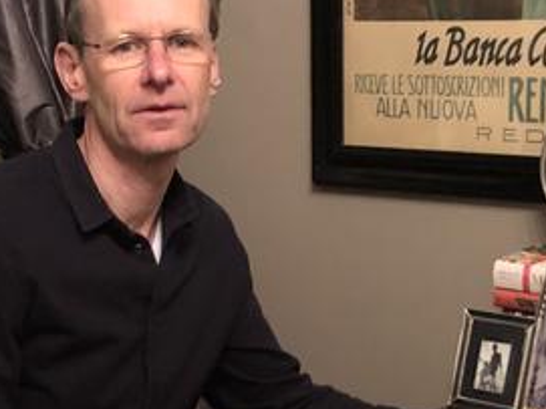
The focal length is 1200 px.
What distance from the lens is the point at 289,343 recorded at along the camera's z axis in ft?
7.50

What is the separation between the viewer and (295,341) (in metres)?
2.28

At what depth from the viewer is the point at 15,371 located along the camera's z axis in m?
1.34

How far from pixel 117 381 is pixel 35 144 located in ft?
2.58

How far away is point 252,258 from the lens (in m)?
2.34

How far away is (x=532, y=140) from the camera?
1.85 m

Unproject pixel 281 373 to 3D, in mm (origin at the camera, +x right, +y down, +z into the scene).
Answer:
(11, 227, 1607)

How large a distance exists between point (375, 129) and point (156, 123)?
73cm

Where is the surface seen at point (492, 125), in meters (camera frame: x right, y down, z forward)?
(0.35, -0.12, 1.90)

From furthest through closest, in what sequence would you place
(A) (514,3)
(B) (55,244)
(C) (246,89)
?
(C) (246,89), (A) (514,3), (B) (55,244)

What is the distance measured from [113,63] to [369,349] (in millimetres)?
936

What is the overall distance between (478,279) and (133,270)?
0.74 metres

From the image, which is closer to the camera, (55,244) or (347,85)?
(55,244)

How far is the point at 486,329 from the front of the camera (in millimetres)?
1687

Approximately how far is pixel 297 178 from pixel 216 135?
214 mm

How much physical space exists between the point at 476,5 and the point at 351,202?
43cm

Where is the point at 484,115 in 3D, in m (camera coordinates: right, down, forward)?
(0.34, -0.14, 1.91)

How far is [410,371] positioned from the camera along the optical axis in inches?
82.1

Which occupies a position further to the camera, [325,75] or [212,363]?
[325,75]

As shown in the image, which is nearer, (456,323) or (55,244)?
(55,244)

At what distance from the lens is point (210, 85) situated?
4.83ft

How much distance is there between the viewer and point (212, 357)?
5.07 ft

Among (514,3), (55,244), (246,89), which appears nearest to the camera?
(55,244)
